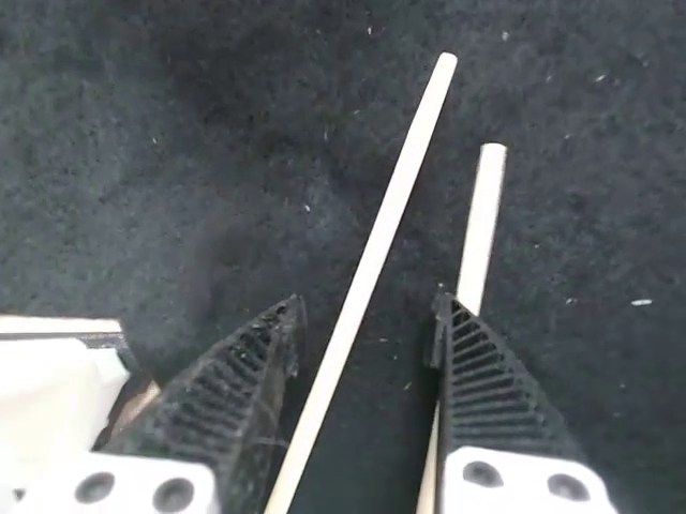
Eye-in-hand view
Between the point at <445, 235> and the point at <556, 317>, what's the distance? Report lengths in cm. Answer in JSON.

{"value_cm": 3.7}

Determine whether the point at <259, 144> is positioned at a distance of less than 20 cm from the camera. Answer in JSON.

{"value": true}

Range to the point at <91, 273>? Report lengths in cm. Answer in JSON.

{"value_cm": 15.9}

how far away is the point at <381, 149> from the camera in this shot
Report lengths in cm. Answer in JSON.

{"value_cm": 14.4}

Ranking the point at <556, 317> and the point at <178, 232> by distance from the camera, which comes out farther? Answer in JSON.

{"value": "point at <178, 232>"}

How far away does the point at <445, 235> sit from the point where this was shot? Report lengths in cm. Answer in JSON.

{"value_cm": 14.0}

